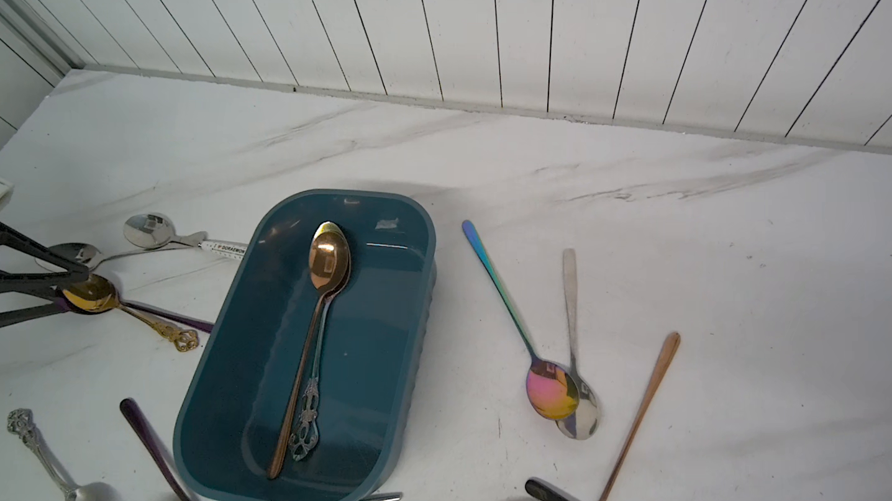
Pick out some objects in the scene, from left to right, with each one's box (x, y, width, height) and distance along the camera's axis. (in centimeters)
1. gold spoon: [267, 222, 84, 258], 39.6 cm
2. silver spoon: [289, 299, 43, 162], 35.3 cm
3. rainbow spoon: [462, 220, 117, 201], 32.9 cm
4. silver spoon: [555, 248, 46, 192], 33.5 cm

